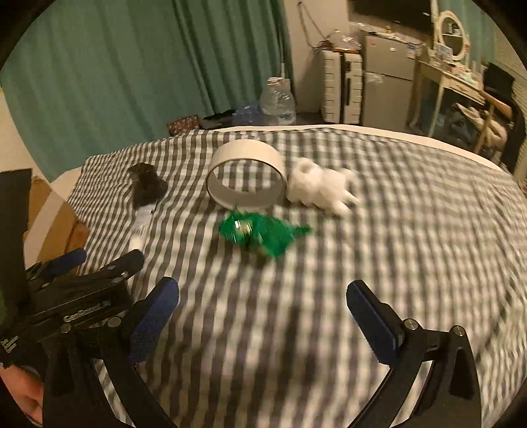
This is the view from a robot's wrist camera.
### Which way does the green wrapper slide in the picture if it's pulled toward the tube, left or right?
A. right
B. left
B.

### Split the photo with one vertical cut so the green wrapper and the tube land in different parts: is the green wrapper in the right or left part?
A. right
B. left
A.

